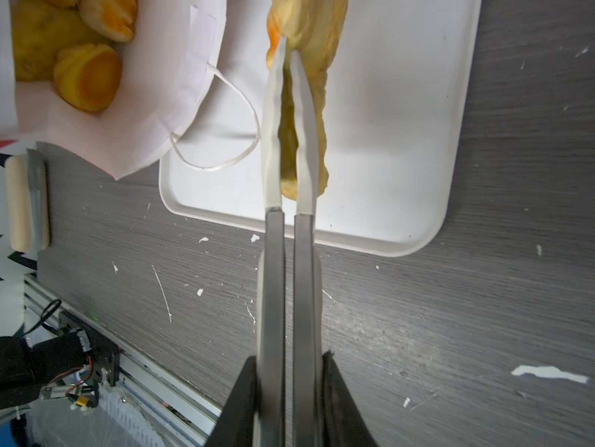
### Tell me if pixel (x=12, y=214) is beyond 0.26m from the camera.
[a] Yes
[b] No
a

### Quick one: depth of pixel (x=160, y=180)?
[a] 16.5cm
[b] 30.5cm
b

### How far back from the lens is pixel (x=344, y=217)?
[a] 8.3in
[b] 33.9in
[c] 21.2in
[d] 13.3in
a

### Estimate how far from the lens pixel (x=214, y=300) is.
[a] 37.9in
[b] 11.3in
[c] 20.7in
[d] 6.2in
b

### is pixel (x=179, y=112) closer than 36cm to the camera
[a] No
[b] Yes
b

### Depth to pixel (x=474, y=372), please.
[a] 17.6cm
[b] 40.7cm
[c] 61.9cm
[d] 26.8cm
a

